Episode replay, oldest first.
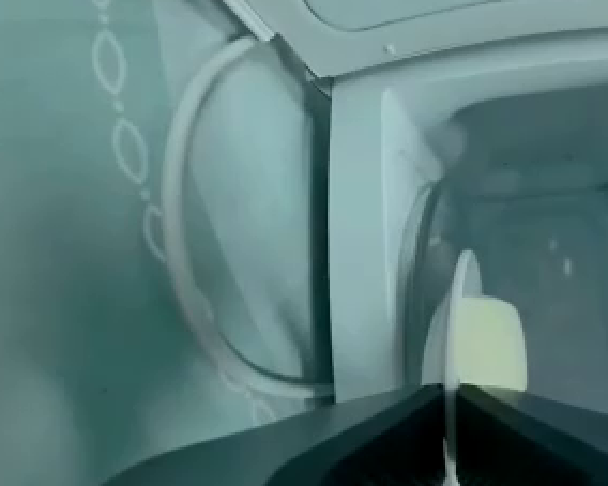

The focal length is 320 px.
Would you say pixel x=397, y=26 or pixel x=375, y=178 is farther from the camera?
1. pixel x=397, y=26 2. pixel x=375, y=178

2

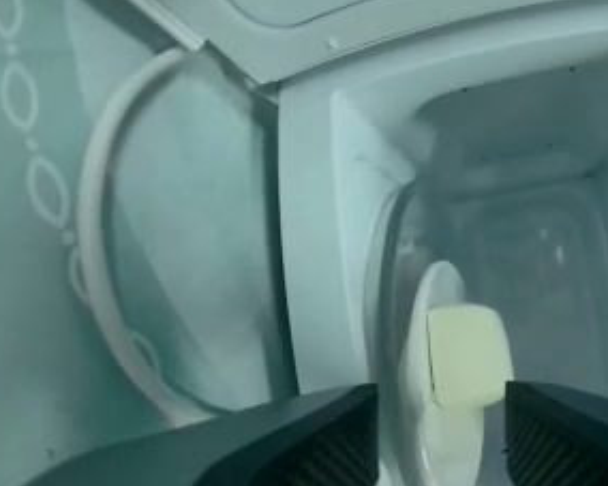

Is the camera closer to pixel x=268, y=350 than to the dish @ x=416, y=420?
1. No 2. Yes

1

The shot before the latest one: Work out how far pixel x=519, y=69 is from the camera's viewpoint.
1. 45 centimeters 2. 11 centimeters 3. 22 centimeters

2

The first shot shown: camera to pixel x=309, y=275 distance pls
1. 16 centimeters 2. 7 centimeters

1

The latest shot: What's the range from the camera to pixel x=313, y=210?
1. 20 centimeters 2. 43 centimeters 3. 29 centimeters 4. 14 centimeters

4

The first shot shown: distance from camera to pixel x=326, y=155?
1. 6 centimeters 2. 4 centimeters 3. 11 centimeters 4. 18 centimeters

4

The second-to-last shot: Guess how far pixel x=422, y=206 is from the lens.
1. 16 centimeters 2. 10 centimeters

1

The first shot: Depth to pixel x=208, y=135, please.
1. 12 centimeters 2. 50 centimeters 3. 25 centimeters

1

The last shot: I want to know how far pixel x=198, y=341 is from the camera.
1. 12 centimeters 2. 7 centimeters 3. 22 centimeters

1

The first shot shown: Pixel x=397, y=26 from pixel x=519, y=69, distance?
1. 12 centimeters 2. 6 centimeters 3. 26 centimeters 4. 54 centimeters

2

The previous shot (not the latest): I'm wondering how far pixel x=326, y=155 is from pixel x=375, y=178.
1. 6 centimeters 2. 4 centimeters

2

